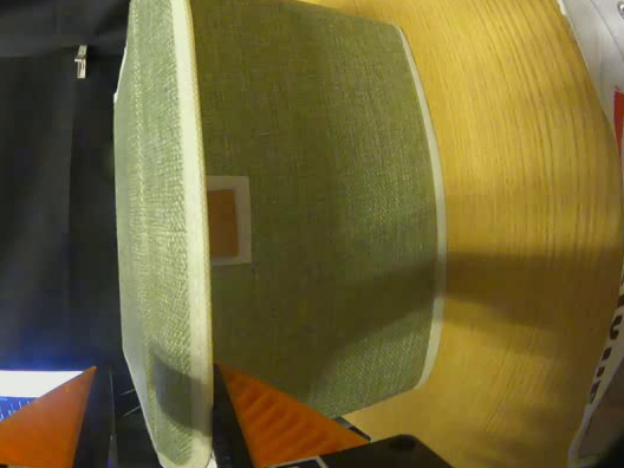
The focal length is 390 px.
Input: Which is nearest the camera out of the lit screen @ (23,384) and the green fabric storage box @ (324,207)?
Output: the green fabric storage box
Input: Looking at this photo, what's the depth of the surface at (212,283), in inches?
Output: approximately 6.1 inches
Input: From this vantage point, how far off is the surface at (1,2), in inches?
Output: approximately 22.7 inches
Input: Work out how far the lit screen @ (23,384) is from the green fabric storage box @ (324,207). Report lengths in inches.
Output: approximately 39.9 inches
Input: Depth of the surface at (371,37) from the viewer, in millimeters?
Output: approximately 215 millimeters
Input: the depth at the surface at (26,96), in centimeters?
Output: approximately 80.6 centimeters
